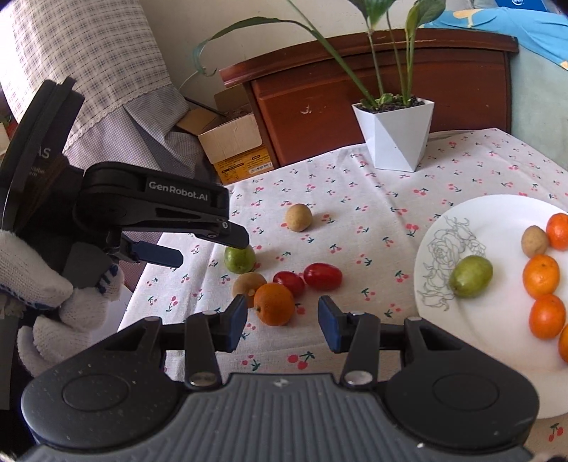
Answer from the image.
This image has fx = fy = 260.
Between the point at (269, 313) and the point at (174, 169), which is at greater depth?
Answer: point at (174, 169)
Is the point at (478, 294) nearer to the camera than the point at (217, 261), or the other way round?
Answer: point at (478, 294)
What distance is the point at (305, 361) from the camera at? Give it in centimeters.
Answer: 16.2
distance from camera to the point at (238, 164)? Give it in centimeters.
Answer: 54.9
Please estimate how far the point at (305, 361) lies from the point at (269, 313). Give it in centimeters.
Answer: 4.1
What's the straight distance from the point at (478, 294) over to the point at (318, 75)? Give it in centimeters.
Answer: 32.1
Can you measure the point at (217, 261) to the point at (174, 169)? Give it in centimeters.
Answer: 31.4
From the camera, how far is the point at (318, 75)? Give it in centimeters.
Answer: 30.9
